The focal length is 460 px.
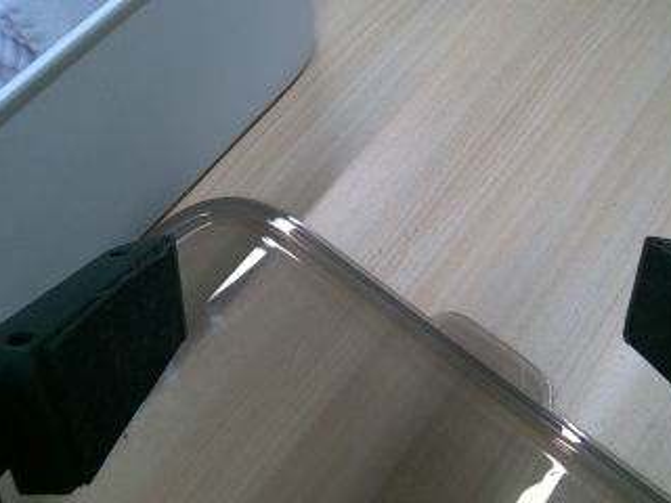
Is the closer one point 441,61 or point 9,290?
point 9,290

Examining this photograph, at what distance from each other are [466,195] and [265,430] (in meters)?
0.11

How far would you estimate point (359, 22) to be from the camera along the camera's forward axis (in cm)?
20.2

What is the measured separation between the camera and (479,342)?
0.481 feet

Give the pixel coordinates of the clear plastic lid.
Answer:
[370, 399]

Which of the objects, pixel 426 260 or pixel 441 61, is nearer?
pixel 426 260

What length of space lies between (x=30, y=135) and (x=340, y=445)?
4.60 inches

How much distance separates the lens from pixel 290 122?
18.7 centimetres

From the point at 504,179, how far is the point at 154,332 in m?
0.13

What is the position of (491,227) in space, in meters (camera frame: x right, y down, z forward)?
(0.057, -0.009, 0.161)

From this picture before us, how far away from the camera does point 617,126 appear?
0.17 meters

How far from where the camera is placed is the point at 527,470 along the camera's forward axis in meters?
0.13

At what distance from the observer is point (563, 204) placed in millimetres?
160

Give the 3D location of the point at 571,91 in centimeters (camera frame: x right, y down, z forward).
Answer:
(9.6, -6.6, 17.7)

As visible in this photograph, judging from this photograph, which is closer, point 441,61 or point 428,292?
point 428,292

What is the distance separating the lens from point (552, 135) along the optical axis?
0.17m

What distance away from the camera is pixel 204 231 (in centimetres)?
17.2

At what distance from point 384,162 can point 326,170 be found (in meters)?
0.02
